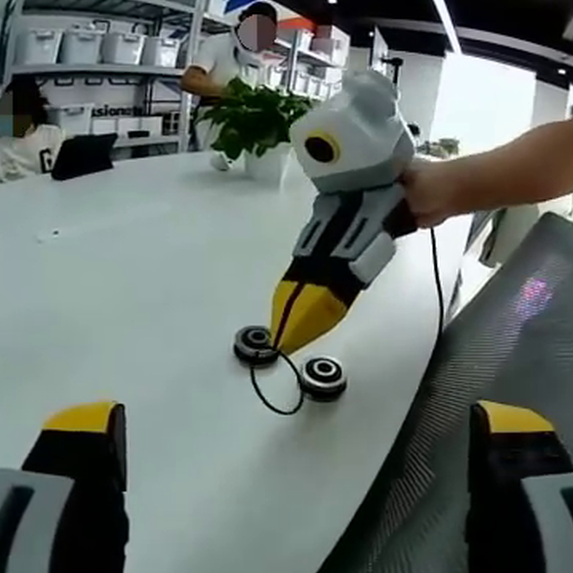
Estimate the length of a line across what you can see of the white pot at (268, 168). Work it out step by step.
Physical size ≈ 13.2 cm
Opposite edges: (244, 154), (286, 166)
Size in the image = √((286 - 244)² + (166 - 154)²) = 44 px
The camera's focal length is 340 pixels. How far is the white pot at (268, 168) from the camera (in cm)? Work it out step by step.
Depth = focal length × physical size / size in the image = 340 × 13.2 / 44 = 102.0 cm
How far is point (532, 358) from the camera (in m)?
0.201
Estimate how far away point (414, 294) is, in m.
0.465
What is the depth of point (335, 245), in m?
0.240
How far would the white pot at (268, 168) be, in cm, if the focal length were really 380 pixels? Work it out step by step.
Depth = focal length × physical size / size in the image = 380 × 13.2 / 44 = 114.0 cm
